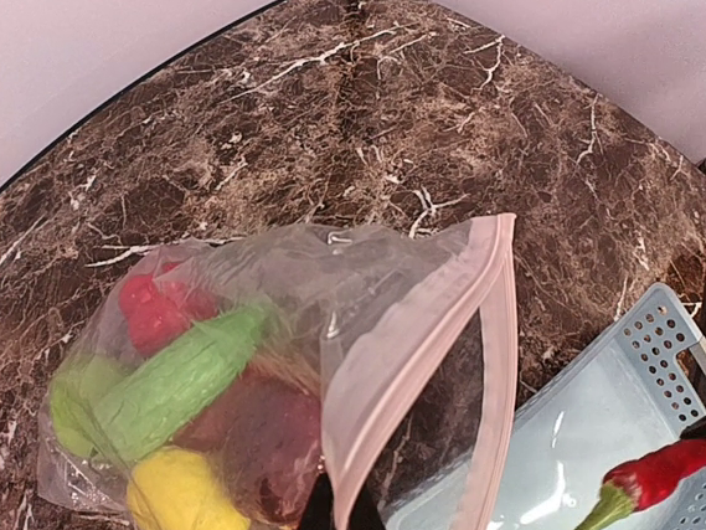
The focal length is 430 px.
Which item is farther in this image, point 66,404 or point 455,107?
point 455,107

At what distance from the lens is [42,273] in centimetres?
31.5

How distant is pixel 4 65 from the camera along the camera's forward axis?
0.29 metres

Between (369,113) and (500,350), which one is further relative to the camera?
(369,113)

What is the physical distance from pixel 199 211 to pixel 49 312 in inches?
6.51

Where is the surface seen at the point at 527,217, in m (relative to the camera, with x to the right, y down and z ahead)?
(0.178, -0.047, 0.406)

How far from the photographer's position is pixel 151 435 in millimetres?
205

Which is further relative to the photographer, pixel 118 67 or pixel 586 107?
pixel 586 107

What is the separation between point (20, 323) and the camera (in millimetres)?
291

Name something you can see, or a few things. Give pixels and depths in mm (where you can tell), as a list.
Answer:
- zipper (416, 341)
- bench (318, 87): 462 mm

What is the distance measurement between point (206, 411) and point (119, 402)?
0.06 metres

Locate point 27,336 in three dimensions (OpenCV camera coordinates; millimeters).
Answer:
(-278, 63, 287)

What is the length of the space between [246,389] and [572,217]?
14.54 inches

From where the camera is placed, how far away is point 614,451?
0.978 feet

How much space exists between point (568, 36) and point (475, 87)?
25.7 cm

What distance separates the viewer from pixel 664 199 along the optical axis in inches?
17.97

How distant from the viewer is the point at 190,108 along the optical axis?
0.43m

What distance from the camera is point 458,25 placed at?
0.58 m
